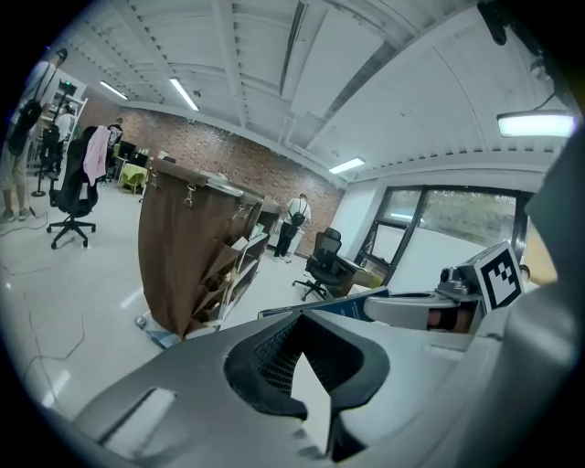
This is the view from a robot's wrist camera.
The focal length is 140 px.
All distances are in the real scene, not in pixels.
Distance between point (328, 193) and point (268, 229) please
~9.6ft
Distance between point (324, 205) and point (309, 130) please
~6.5ft
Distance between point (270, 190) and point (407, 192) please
~10.3ft
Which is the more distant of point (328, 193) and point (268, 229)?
point (328, 193)
